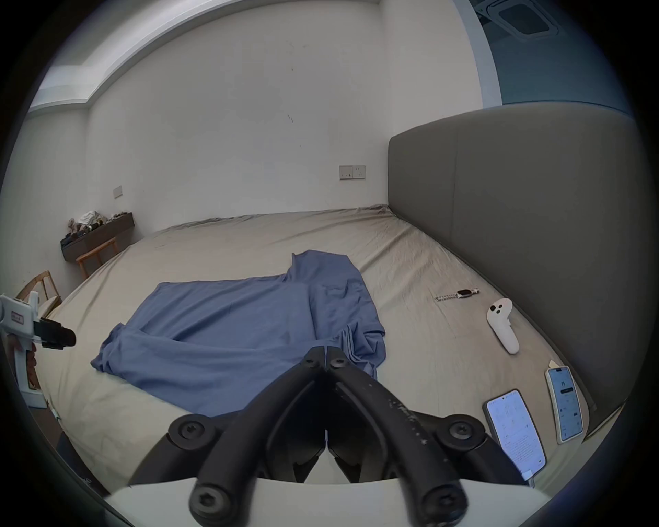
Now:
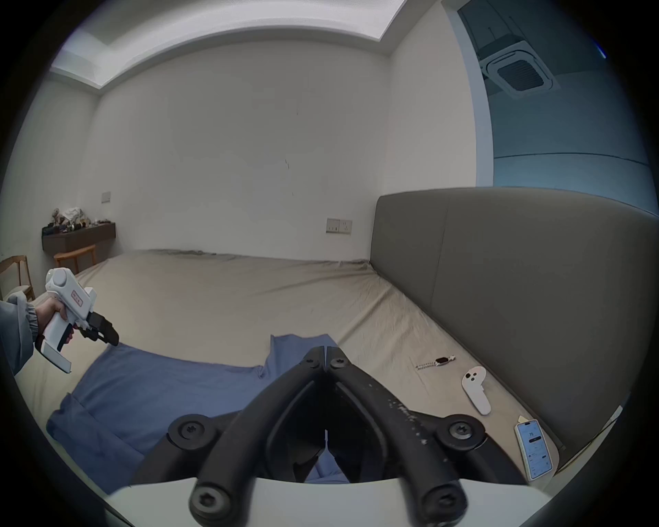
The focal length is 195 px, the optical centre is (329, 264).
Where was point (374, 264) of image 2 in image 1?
[392, 207]
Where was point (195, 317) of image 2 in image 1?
[212, 271]
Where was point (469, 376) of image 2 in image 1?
[494, 308]
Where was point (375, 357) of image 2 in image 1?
[391, 288]
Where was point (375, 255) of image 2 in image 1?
[392, 198]
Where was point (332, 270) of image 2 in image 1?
[349, 216]
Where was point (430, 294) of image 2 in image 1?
[449, 227]
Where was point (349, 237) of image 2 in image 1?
[364, 182]
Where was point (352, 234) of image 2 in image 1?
[367, 179]
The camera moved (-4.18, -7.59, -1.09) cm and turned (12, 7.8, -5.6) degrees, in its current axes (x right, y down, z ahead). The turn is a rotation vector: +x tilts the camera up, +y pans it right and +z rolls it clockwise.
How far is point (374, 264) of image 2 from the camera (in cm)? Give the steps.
In image 1: (392, 207)
Lens distortion: small
Corrected for the turn = (392, 207) rotated by (-12, -7.8, 5.6) degrees = (365, 255)
Disparity in x = 365 - 374 = -9 px, too small to triangulate
Depth ≈ 128.1 cm
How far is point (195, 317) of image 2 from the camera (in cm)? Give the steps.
In image 1: (212, 271)
Lens distortion: too large to triangulate
Depth ≈ 52.0 cm
